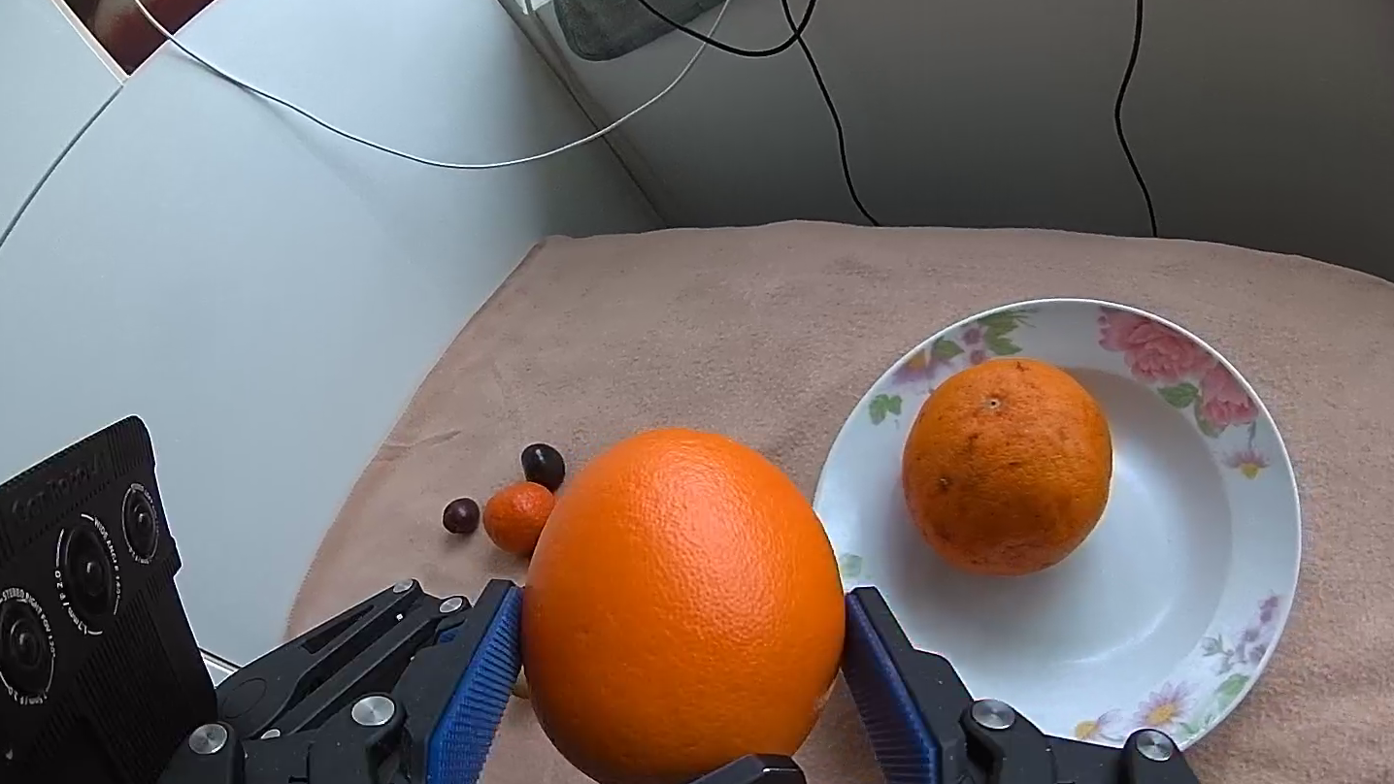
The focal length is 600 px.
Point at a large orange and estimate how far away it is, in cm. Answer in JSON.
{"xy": [680, 601], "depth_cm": 9.2}
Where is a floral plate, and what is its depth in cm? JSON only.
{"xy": [1155, 627], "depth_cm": 14.0}
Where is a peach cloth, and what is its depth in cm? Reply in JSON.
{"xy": [756, 334], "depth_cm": 31.8}
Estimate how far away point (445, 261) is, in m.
0.476
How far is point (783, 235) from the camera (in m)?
0.355
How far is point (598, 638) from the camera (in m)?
0.094
